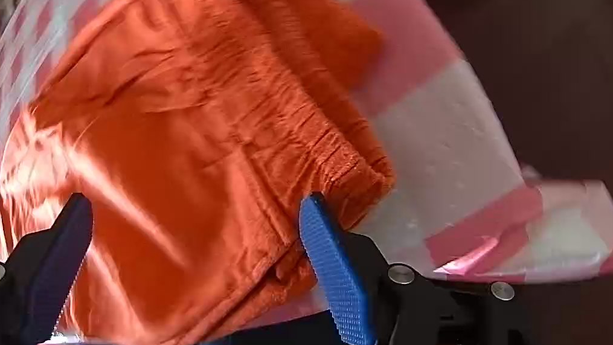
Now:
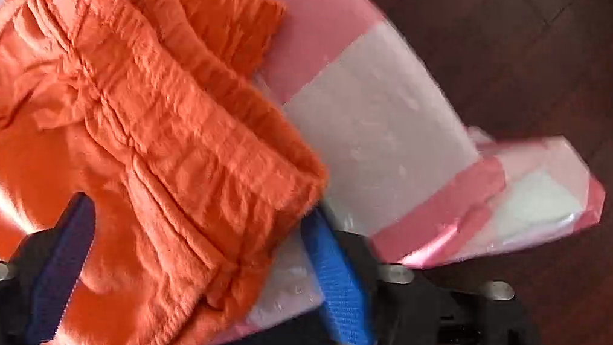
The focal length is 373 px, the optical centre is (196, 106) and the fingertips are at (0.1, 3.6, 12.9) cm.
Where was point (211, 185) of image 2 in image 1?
[299, 173]
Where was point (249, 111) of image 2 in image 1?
[343, 118]
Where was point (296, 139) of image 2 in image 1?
[378, 146]
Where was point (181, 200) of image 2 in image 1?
[273, 184]
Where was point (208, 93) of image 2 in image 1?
[312, 98]
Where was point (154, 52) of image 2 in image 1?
[268, 58]
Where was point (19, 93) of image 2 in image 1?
[124, 76]
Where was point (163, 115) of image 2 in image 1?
[269, 112]
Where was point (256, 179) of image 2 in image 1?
[338, 172]
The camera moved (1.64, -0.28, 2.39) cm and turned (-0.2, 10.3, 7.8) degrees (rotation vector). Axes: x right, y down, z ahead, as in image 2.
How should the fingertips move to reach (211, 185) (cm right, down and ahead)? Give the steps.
Match in image 1: (299, 173)
Lens distortion: too large to triangulate
Estimated depth ≈ 11.8 cm
Right of the camera = (x - centre x) × depth / focal length = (211 - 196) × 11.8 / 373 = 0.5 cm
Down from the camera = (y - centre y) × depth / focal length = (185 - 106) × 11.8 / 373 = 2.5 cm
Offset = (right, down, depth) - fingertips = (0.5, 2.5, 11.8) - (0.1, 3.6, 12.9) = (0.4, -1.1, -1.1) cm
Between the fingers? maybe
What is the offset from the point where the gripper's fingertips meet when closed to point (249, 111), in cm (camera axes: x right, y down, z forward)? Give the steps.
Match in image 1: (343, 118)
Lens distortion: too large to triangulate
Estimated depth ≈ 11.9 cm
Right of the camera = (x - centre x) × depth / focal length = (249 - 196) × 11.9 / 373 = 1.7 cm
Down from the camera = (y - centre y) × depth / focal length = (111 - 106) × 11.9 / 373 = 0.2 cm
Offset = (right, down, depth) - fingertips = (1.7, 0.2, 11.9) - (0.1, 3.6, 12.9) = (1.6, -3.4, -1.0) cm
Between the fingers? no
